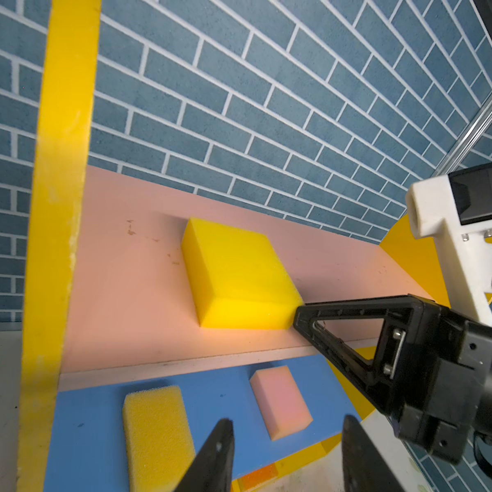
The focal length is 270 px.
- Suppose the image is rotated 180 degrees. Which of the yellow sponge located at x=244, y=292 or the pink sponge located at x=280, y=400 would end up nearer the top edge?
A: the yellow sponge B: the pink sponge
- B
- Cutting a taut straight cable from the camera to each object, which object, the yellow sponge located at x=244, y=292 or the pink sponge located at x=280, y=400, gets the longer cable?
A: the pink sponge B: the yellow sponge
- A
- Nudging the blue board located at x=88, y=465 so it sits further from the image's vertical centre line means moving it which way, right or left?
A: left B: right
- A
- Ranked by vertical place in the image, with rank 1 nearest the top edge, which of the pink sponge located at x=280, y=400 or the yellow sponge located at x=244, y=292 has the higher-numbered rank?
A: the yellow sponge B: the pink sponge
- B
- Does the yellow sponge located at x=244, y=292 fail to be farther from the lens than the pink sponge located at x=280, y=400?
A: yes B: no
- A
